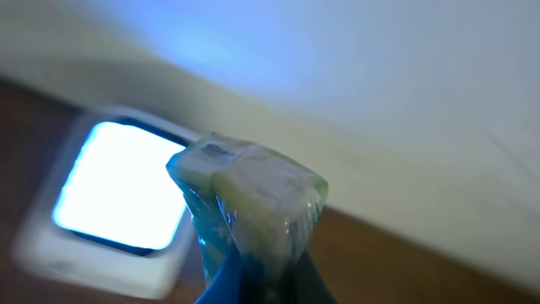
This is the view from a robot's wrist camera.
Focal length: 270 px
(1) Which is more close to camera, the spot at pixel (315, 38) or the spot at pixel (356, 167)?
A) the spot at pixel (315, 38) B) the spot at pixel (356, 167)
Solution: A)
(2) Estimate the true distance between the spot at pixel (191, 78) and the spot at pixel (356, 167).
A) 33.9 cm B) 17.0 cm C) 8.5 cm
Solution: B)
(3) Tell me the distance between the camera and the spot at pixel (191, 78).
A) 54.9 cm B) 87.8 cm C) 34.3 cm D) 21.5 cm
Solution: D)
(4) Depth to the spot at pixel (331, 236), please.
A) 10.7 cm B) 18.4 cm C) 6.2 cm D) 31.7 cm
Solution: D)
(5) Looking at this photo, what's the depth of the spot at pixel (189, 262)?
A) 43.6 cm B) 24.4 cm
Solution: B)
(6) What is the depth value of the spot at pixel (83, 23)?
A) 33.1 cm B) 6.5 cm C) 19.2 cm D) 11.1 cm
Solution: C)
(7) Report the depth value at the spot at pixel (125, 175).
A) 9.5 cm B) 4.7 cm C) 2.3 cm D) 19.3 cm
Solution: D)
